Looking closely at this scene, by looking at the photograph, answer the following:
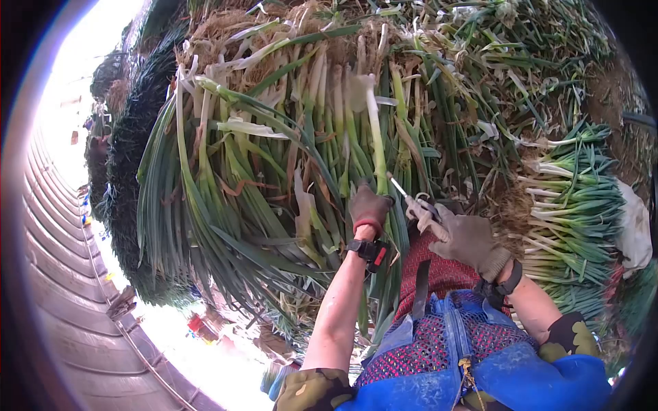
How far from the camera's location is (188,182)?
47.7 centimetres

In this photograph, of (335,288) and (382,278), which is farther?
(382,278)

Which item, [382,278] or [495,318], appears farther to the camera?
[382,278]

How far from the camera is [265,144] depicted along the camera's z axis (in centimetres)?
54.2

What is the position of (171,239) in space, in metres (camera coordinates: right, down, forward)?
(-0.615, 0.101, 0.559)

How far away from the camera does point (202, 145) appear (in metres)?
0.464

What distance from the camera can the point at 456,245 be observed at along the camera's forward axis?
12.51 inches

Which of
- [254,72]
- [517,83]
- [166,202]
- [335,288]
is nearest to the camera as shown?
[335,288]

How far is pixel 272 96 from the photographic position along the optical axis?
1.603 ft

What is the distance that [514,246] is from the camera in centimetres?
87.4

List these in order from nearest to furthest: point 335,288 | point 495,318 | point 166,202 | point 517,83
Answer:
point 495,318, point 335,288, point 166,202, point 517,83

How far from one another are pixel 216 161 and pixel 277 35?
408 millimetres

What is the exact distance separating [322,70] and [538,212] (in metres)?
1.206

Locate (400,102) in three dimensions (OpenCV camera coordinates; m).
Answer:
(0.163, -0.312, 0.537)

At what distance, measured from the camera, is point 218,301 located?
6.929ft

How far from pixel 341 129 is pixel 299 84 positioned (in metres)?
0.186

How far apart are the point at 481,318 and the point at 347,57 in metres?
0.759

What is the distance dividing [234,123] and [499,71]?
1.213 metres

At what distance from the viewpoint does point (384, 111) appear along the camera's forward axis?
570 millimetres

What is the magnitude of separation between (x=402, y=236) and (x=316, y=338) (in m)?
0.321

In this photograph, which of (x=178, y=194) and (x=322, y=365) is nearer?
(x=322, y=365)

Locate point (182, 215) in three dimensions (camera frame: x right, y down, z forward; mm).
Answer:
(-566, 16, 580)

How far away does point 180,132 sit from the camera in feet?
1.432
